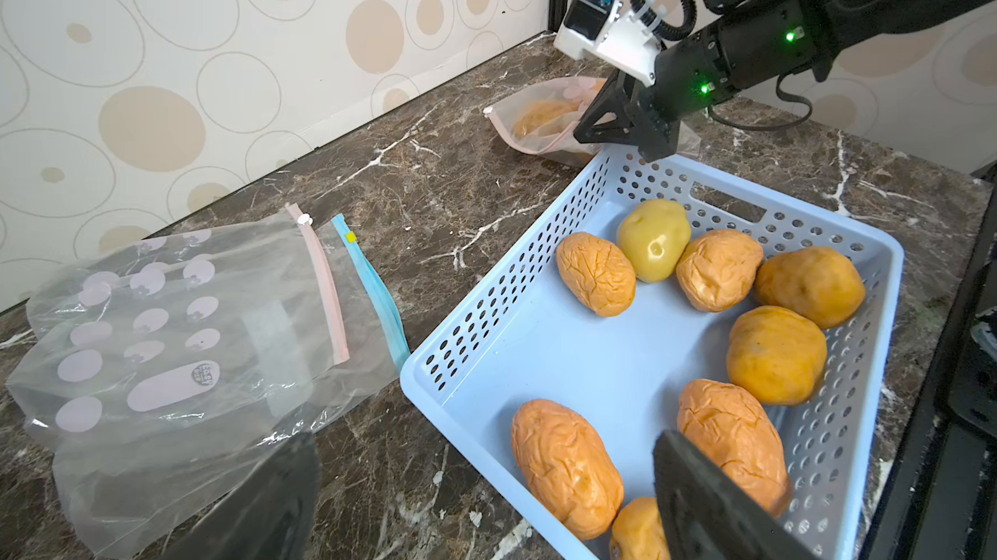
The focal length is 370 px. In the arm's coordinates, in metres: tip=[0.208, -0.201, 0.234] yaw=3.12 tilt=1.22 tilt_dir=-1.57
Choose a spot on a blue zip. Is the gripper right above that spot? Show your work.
Blue zip: at (373, 290)
Spot straight below the gripper: (508, 550)
Error right in the picture ≈ -0.138 m
Error up in the picture ≈ 0.212 m
Picture right, in the arm's axes = (cos(yaw), sin(yaw)) = (cos(3.12), sin(3.12)) = (-1.000, 0.022)
Picture up, in the arm's axes = (-sin(yaw), cos(yaw)) = (-0.022, -1.000)
Move = error right * picture right + error up * picture up = -0.138 * (-1.000, 0.022) + 0.212 * (-0.022, -1.000) = (0.133, -0.215) m
New position = tip + move = (0.208, -0.201) + (0.133, -0.215) = (0.341, -0.416) m
Distance to move = sqrt(0.133^2 + (-0.215)^2) = 0.253 m
Lined up (within 0.02 m)? 0.253 >= 0.02, so no
